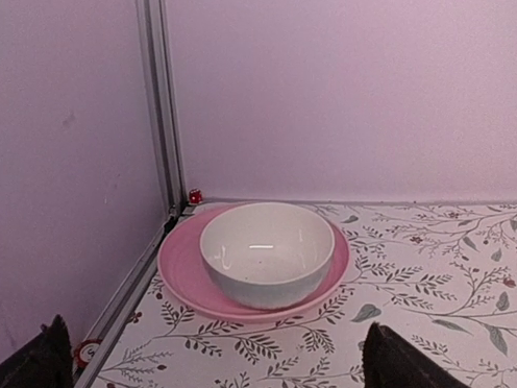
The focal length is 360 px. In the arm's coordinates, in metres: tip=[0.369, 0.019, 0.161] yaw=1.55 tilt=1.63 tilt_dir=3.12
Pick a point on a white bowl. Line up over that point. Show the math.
White bowl: at (267, 252)
Going straight down, the gripper lands: below the image
Offset right in the image ≈ 0.037 m
Offset up in the image ≈ 0.212 m
Image right, in the arm's axes = (cos(yaw), sin(yaw)) = (cos(1.55), sin(1.55)) = (0.021, 1.000)
Image up, in the arm's axes = (-sin(yaw), cos(yaw)) = (-1.000, 0.021)
Move = offset right · image right + offset up · image up = 0.037 · (0.021, 1.000) + 0.212 · (-1.000, 0.021) = (-0.211, 0.041) m
Goal = tip + move = (0.369, 0.019) + (-0.211, 0.041) = (0.158, 0.060) m
Length of the move = √((-0.211)² + 0.041²) = 0.215 m
Lined up before moving (within 0.02 m)? 0.215 ≥ 0.02, so no
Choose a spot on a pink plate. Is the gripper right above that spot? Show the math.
Pink plate: at (183, 274)
Going straight down, the gripper lands: below the image
Offset right in the image ≈ -0.045 m
Offset up in the image ≈ 0.204 m
Image right, in the arm's axes = (cos(yaw), sin(yaw)) = (cos(1.55), sin(1.55)) = (0.021, 1.000)
Image up, in the arm's axes = (-sin(yaw), cos(yaw)) = (-1.000, 0.021)
Move = offset right · image right + offset up · image up = -0.045 · (0.021, 1.000) + 0.204 · (-1.000, 0.021) = (-0.205, -0.041) m
Goal = tip + move = (0.369, 0.019) + (-0.205, -0.041) = (0.164, -0.022) m
Length of the move = √((-0.205)² + (-0.041)²) = 0.209 m
Lined up (within 0.02 m)? 0.209 ≥ 0.02, so no
